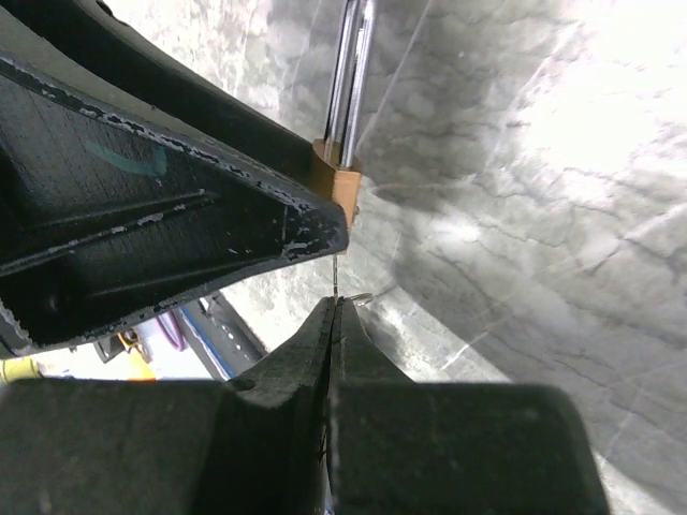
[request] Find the distance between pixel (661, 428) and the camera.
[reply] 10.2 cm
[request] Find a thin key and give the pixel.
[reply] (335, 274)
[request] Quick one: depth of pixel (521, 311)?
[reply] 12.1 cm
